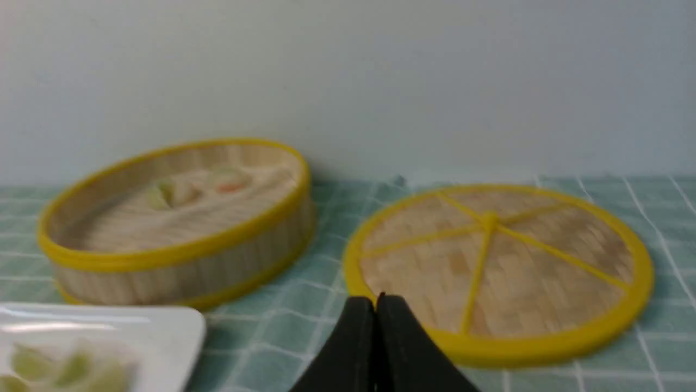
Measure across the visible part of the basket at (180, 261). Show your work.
Physical span ≈ 23.5 cm
Edge pixels: (48, 257), (312, 201)
Apparent span = √((312 - 48)² + (257 - 201)²) = 270 px
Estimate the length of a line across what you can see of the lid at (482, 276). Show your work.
Physical span ≈ 23.8 cm
Edge pixels: (345, 276), (654, 276)
Apparent span = 654 - 345 = 309 px
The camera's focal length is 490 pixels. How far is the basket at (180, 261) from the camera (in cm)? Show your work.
Depth = focal length × physical span / apparent span = 490 × 23.5 / 270 = 42.6 cm
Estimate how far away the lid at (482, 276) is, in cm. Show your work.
Depth = focal length × physical span / apparent span = 490 × 23.8 / 309 = 37.7 cm
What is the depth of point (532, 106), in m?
0.543
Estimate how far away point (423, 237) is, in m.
0.445
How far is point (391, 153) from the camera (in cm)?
60.4
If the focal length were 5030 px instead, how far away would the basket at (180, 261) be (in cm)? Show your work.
Depth = focal length × physical span / apparent span = 5030 × 23.5 / 270 = 437.8 cm
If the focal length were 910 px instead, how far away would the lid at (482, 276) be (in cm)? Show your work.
Depth = focal length × physical span / apparent span = 910 × 23.8 / 309 = 70.1 cm
